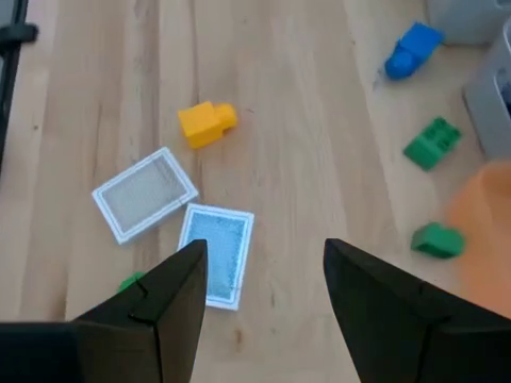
In the photo, is the orange bin at 503,211 right or left of the yellow block at 207,118? right
Is the green block at 434,143 positioned on the right or on the left of the yellow block at 207,118, as seen in the image? right
Where is the yellow block at 207,118 vertically in the frame compared to the orange bin at 503,211, up or down? up
Picture-wise, does getting the green block at 434,143 to the orange bin at 503,211 require moving it down or up? down
